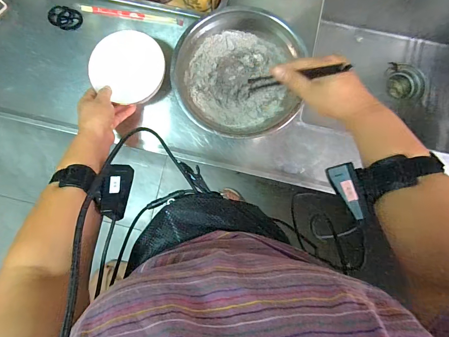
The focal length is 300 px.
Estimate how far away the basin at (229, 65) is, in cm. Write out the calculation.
Opposite edges: (172, 55), (306, 55)
True size: about 24.2 cm
Size in the image = 306 - 172 = 134 px
Depth = focal length * true size / size in the image = 300 * 24.2 / 134 = 54.2 cm
